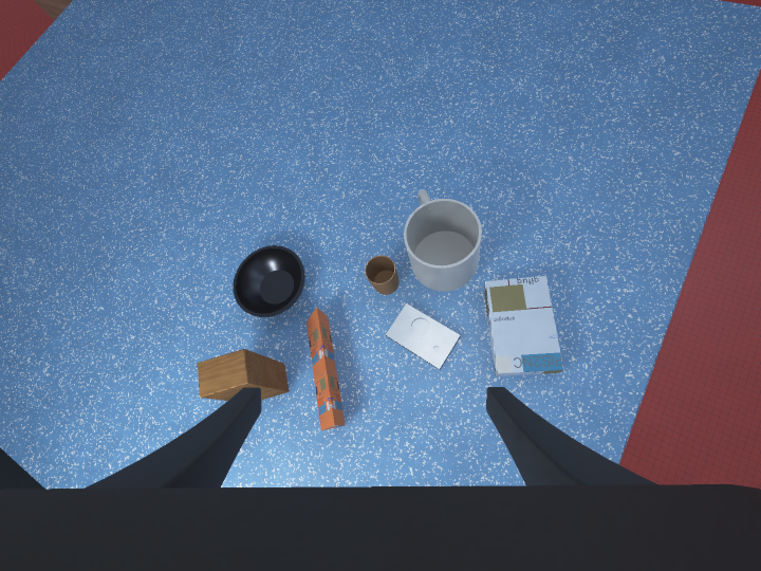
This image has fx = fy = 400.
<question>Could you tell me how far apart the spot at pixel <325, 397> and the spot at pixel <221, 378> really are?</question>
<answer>Approx. 12 cm</answer>
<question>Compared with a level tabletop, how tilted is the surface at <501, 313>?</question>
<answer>Approx. 0 deg</answer>
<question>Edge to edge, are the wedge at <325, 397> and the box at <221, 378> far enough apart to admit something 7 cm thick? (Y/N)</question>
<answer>N</answer>
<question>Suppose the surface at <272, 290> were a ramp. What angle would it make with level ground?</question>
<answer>Approx. 0 deg</answer>
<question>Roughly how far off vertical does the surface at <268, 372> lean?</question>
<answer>Approx. 0 deg</answer>
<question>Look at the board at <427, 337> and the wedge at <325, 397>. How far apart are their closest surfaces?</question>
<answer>Approx. 7 cm</answer>
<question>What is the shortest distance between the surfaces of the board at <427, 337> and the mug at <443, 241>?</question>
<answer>Approx. 3 cm</answer>
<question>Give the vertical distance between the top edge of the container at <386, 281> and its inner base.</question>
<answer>Approx. 4 cm</answer>
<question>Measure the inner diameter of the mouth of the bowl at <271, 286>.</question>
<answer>Approx. 9 cm</answer>
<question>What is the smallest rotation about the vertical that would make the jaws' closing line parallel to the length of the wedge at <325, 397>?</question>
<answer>Approx. 79 deg</answer>
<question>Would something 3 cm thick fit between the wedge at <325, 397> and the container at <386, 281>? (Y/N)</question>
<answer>Y</answer>
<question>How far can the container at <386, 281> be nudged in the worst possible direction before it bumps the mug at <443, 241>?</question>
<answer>Approx. 2 cm</answer>
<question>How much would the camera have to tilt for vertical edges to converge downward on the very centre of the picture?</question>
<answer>Approx. 22 deg</answer>
